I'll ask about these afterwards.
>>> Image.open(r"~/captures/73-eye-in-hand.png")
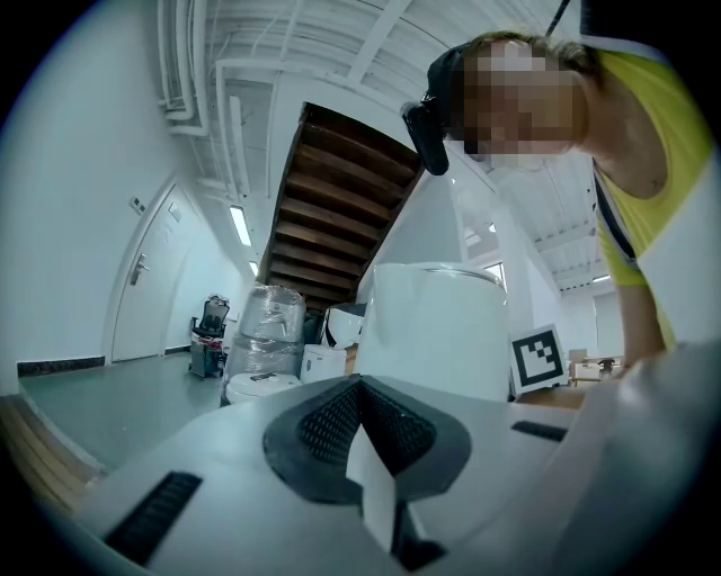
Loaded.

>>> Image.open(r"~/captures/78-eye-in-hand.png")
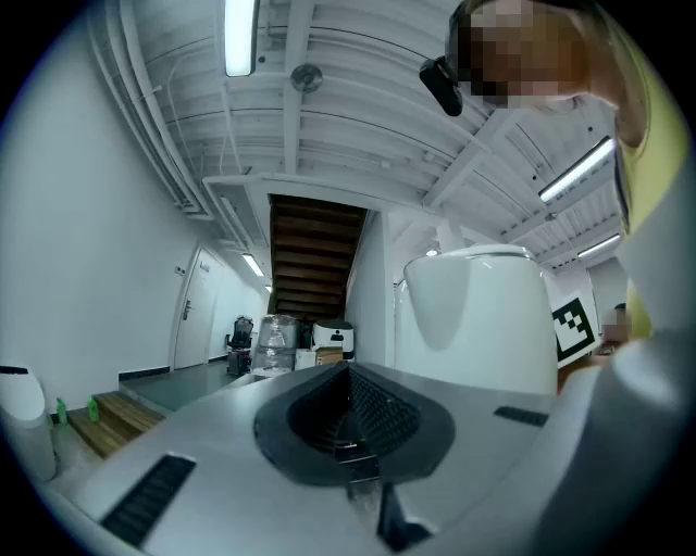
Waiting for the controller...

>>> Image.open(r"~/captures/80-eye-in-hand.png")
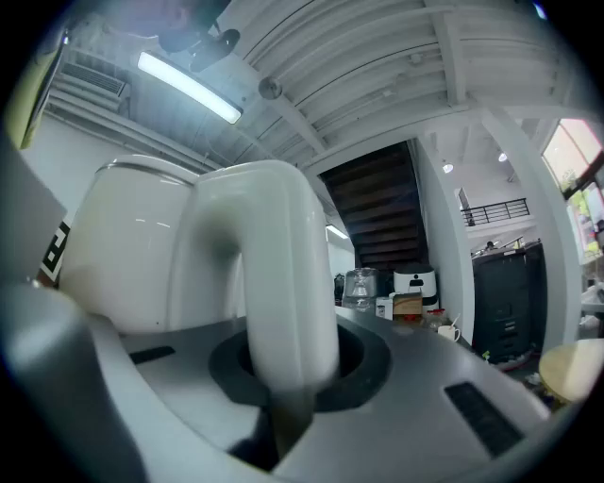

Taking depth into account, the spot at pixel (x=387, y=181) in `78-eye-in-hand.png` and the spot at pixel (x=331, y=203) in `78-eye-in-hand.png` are 79 centimetres apart.
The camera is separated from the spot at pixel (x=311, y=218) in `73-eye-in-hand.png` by 176 centimetres.
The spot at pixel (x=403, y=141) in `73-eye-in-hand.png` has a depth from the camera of 118 centimetres.
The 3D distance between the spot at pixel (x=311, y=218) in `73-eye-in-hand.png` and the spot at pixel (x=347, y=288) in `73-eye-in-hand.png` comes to 111 centimetres.
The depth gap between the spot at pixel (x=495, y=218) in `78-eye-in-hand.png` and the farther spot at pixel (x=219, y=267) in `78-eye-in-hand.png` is 89 centimetres.
